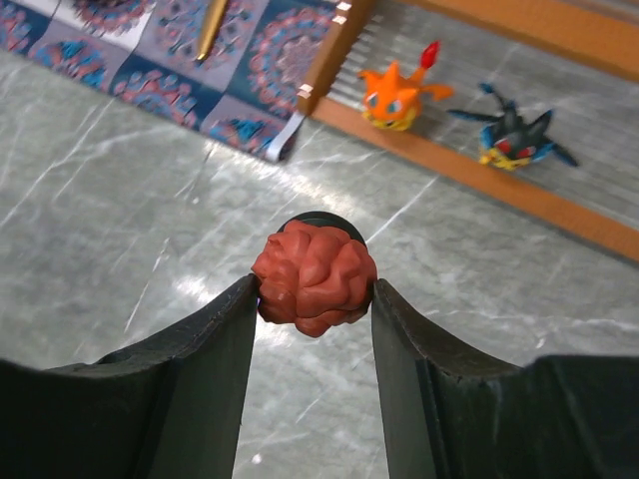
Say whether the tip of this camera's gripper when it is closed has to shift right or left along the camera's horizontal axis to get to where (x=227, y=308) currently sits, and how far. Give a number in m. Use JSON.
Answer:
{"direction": "left", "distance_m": 0.022}

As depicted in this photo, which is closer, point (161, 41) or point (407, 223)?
point (407, 223)

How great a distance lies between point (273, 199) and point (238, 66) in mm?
136

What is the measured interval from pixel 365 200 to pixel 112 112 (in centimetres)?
28.1

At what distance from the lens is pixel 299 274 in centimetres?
13.0

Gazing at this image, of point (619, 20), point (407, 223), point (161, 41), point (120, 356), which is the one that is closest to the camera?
point (120, 356)

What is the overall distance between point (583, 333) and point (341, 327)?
0.194m

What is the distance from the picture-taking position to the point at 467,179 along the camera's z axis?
312mm

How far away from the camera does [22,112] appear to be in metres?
0.426

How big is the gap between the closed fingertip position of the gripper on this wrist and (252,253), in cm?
22.5

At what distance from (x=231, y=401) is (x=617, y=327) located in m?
0.321

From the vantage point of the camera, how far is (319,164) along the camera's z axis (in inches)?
14.11

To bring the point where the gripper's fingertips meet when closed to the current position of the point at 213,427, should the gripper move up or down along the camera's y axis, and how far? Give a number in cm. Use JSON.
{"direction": "down", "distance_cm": 2.6}

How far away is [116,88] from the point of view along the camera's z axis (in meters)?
0.394

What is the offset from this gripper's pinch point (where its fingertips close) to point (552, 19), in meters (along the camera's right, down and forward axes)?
(0.109, -0.119, 0.030)

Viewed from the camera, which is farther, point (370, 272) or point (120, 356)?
point (370, 272)

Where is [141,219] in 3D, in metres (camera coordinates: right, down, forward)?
(-0.185, -0.019, 0.389)

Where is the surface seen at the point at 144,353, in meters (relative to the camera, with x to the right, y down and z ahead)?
(-0.037, 0.023, 0.078)

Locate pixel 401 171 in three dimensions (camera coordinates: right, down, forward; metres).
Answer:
(0.065, -0.058, 0.344)

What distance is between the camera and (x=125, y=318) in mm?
385

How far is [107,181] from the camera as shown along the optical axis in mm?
400

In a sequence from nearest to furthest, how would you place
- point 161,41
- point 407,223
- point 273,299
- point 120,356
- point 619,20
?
1. point 120,356
2. point 273,299
3. point 619,20
4. point 407,223
5. point 161,41

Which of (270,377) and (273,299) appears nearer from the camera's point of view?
(273,299)

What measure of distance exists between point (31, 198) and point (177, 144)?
0.586 feet

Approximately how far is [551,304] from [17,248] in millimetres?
524

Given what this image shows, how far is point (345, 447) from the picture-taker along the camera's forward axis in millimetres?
336

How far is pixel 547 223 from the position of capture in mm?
319
